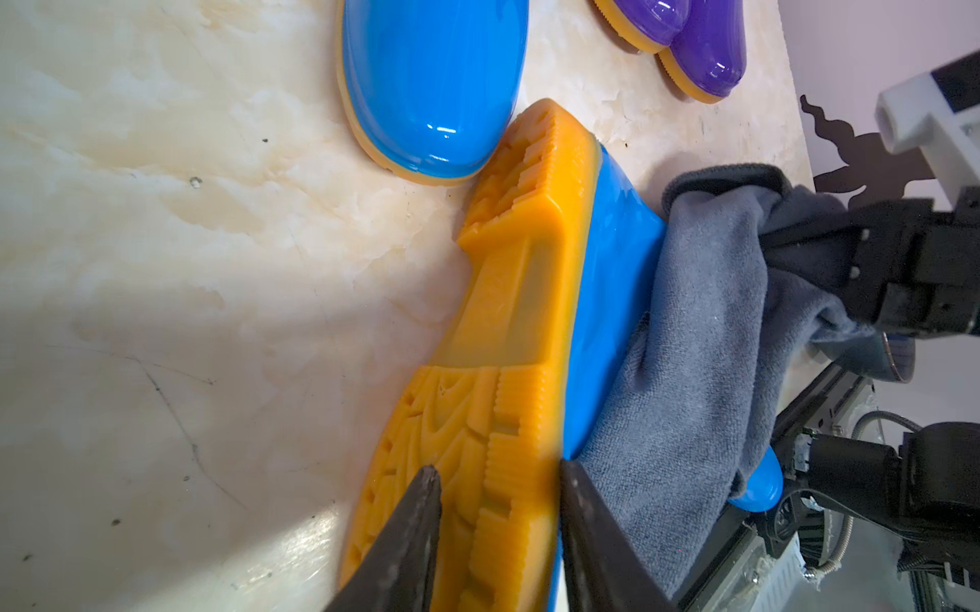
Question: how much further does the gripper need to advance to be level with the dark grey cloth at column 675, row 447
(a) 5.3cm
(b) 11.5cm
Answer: a

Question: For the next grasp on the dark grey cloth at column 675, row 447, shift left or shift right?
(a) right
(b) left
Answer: a

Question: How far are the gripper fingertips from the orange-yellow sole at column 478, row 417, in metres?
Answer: 0.018m

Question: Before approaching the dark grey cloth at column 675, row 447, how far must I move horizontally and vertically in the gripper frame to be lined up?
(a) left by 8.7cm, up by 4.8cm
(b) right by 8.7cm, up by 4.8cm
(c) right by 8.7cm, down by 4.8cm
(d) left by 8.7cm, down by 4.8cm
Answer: c

